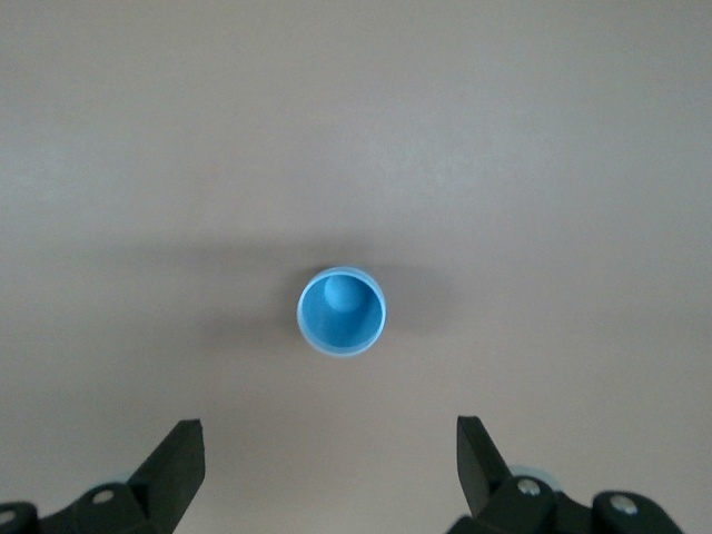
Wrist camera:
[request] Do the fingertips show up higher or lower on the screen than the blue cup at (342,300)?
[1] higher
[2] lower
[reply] 2
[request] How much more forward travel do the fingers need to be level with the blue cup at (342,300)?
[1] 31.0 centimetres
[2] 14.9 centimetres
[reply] 1
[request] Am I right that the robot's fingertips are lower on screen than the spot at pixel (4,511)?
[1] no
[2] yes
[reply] 1
